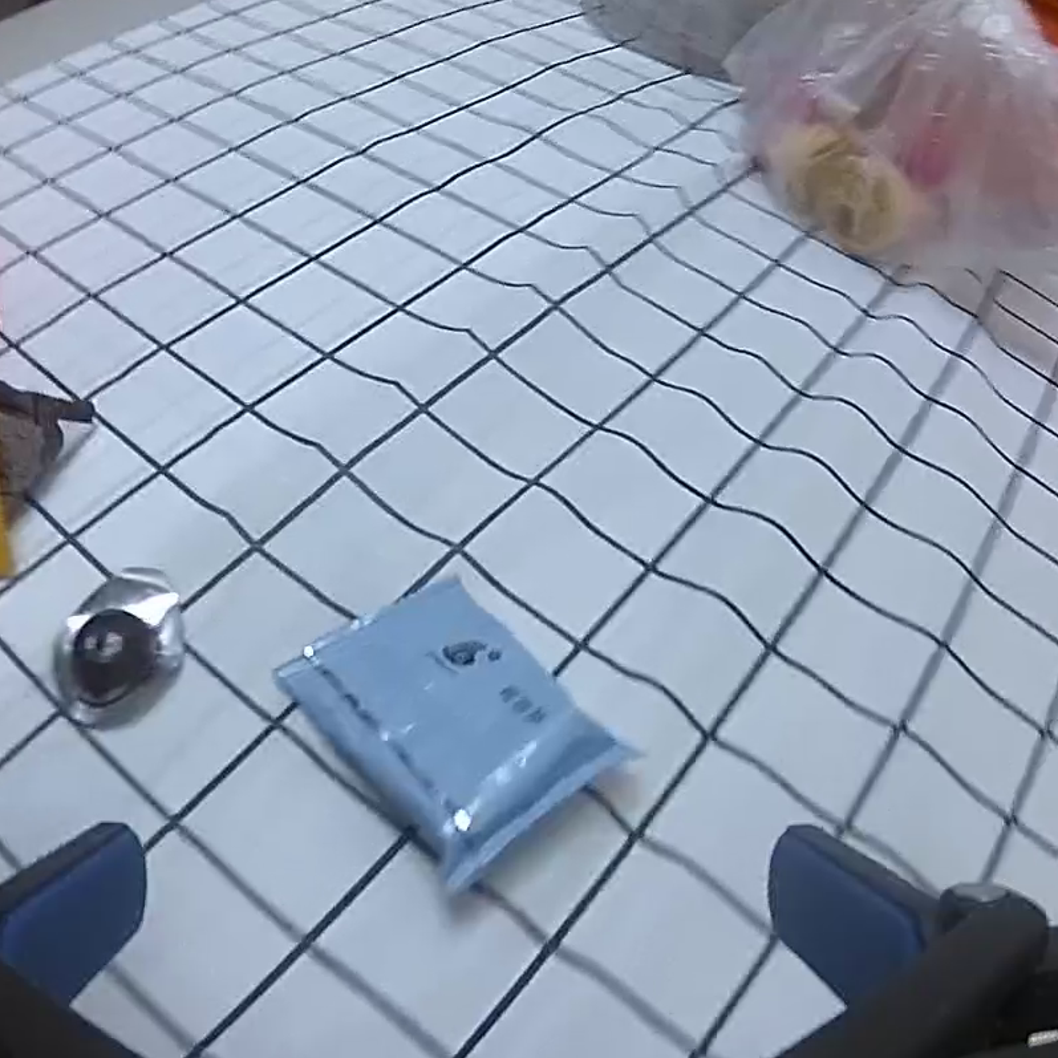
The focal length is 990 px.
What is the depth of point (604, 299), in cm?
37.9
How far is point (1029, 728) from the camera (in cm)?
28.1
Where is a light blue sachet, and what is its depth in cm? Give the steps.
Location: (458, 730)
Endpoints: (365, 789), (530, 650)
Size in the image = sqrt((530 - 365)^2 + (789 - 650)^2) = 216 px
Actual size ≈ 5.6 cm
Depth = focal length * actual size / size in the image = 990 * 5.6 / 216 = 25.7 cm
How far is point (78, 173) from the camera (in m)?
0.41
